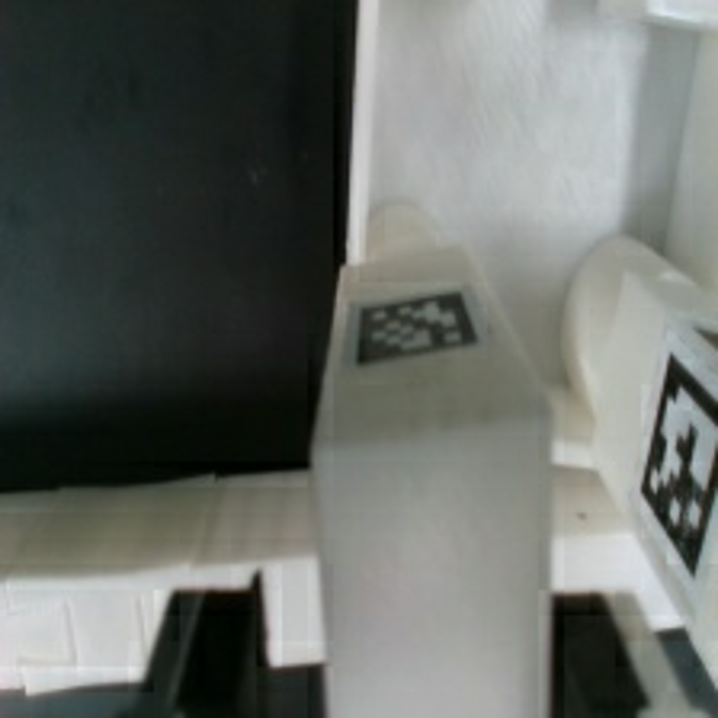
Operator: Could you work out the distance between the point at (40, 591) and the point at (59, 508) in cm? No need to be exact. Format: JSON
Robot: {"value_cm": 2}
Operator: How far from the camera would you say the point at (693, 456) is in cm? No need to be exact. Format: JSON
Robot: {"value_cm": 11}
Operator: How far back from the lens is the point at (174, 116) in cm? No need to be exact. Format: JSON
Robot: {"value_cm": 15}
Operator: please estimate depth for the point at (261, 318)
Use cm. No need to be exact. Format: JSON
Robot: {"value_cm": 16}
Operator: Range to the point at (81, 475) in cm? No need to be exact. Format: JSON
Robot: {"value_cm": 17}
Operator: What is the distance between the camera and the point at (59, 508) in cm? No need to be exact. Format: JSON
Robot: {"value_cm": 16}
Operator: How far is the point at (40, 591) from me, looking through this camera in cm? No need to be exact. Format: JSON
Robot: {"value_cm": 14}
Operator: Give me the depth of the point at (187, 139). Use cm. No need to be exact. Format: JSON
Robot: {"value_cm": 15}
